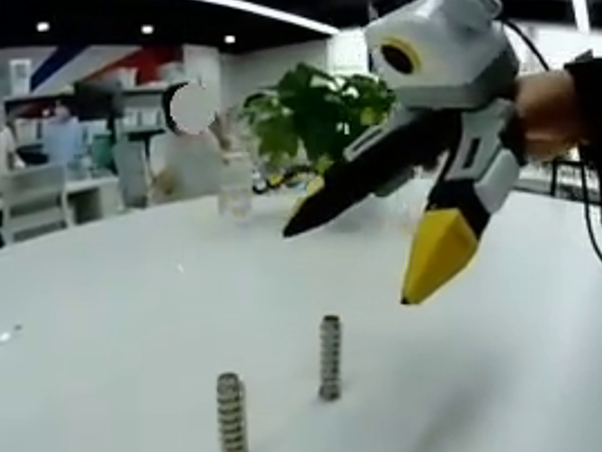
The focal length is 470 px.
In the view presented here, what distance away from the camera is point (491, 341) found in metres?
0.408

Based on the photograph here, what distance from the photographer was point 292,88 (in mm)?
926

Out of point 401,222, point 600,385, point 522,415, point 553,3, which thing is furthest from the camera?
point 553,3

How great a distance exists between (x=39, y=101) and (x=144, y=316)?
18.636ft

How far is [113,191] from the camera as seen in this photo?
10.498ft

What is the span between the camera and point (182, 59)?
6.660 metres

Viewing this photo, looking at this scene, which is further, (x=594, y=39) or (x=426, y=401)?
(x=594, y=39)

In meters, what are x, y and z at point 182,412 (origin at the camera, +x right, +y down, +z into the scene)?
(-0.081, 0.125, 0.295)

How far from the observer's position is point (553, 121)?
0.860 ft

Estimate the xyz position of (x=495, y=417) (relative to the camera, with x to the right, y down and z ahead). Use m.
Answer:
(0.136, 0.123, 0.284)

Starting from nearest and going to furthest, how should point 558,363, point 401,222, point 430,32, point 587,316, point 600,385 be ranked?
point 430,32 → point 600,385 → point 558,363 → point 587,316 → point 401,222

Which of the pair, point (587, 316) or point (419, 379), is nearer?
point (419, 379)

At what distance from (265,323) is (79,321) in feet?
0.690

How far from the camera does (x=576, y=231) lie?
103.7cm

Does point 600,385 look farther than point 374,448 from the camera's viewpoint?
Yes

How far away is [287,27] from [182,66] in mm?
1599

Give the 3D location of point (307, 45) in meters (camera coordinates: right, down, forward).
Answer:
(0.119, -2.695, 6.649)

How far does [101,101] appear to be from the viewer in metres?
4.023

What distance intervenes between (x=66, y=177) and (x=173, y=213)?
2.149 m

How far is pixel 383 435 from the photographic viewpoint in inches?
10.54

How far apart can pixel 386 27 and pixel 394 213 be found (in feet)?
2.826

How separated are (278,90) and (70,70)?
18.920 feet

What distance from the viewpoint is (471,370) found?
351 mm
